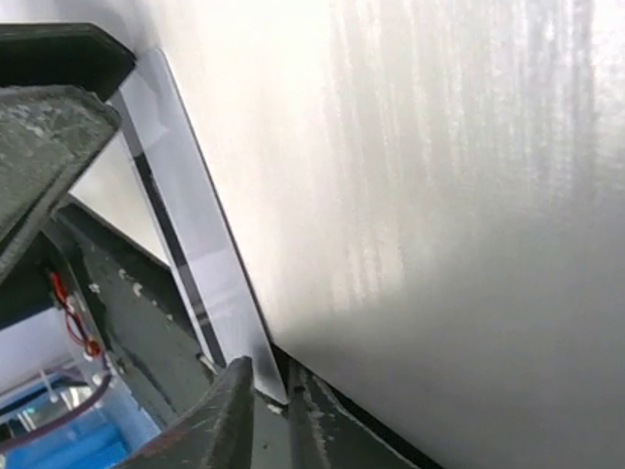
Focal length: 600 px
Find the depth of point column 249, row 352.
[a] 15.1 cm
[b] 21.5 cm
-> a
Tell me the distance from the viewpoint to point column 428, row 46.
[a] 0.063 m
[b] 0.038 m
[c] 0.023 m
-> a
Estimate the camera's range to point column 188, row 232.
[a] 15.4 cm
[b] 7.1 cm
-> a
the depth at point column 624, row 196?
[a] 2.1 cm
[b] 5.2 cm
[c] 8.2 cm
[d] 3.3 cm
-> b
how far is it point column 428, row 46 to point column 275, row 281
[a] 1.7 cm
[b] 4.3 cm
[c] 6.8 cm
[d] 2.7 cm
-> c
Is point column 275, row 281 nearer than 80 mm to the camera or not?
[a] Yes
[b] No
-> b
